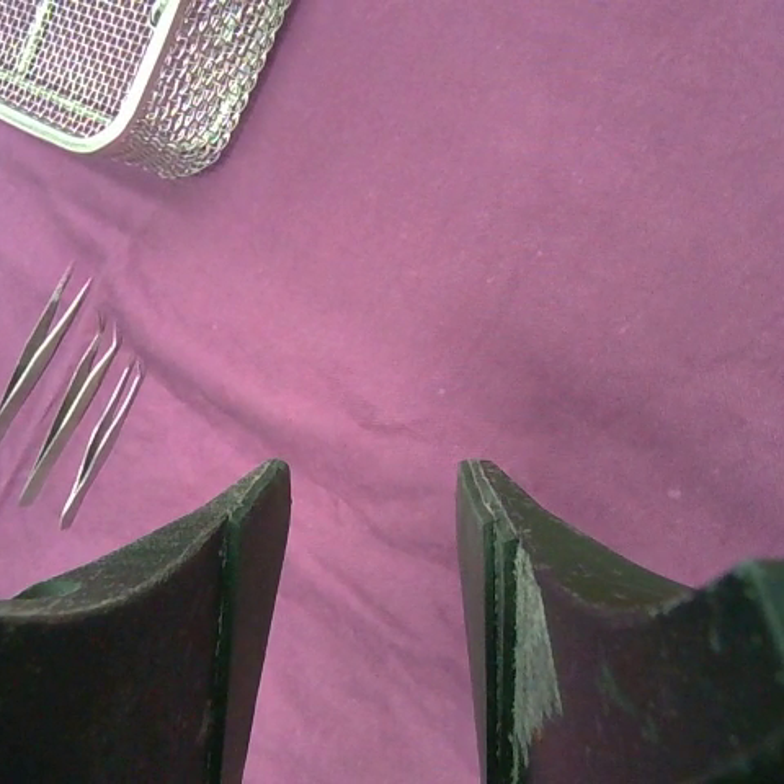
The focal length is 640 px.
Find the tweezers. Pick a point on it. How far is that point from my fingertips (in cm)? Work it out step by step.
Where the fingertips would meet: pixel (371, 470), depth ≈ 14.9 cm
Tweezers: pixel (102, 441), depth ≈ 33.2 cm
Ahead = object depth - fingertip depth = 33.2 - 14.9 = 18.3 cm
Right of the fingertips ≈ -15.0 cm
Down from the fingertips ≈ 0.6 cm
Straight-line distance = sqrt(ahead^2 + right^2 + down^2) = sqrt(18.3^2 + (-15.0)^2 + 0.6^2) = 23.7 cm
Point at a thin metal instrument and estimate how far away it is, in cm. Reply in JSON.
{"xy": [87, 376], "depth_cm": 34.0}
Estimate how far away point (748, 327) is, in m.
0.228
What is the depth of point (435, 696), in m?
0.262
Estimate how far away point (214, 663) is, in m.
0.090
